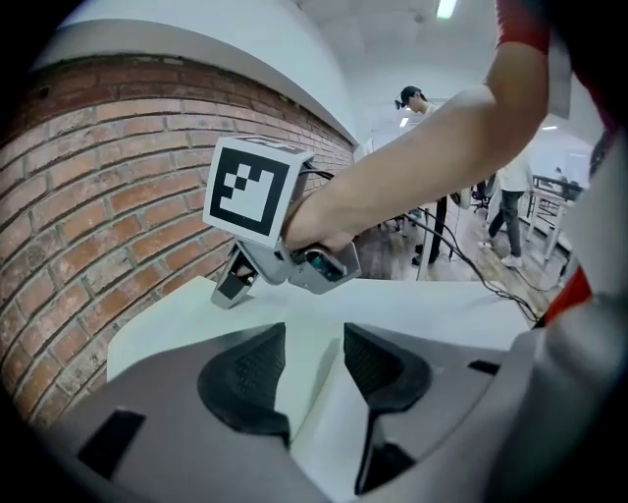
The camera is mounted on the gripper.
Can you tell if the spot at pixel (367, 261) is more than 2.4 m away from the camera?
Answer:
No
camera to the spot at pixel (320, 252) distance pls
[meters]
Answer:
0.147 m
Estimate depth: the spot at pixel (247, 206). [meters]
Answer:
0.098 m
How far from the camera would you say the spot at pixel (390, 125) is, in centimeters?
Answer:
281.2 cm
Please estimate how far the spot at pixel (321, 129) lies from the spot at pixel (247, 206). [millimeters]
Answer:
1437 mm
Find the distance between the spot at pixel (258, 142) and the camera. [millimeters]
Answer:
86 mm
